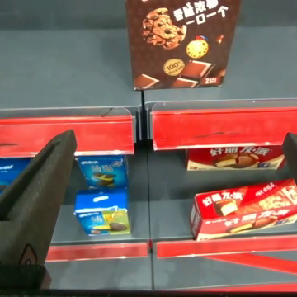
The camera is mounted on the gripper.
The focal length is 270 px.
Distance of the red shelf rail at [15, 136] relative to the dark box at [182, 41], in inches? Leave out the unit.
7.3
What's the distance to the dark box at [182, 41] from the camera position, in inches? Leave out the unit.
9.7
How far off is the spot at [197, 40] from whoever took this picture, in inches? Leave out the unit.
9.7
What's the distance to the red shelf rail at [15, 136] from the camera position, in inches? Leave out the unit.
10.7
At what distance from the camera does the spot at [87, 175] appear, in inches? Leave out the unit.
23.8
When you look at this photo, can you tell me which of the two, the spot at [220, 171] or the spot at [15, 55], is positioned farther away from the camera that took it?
spot at [220, 171]
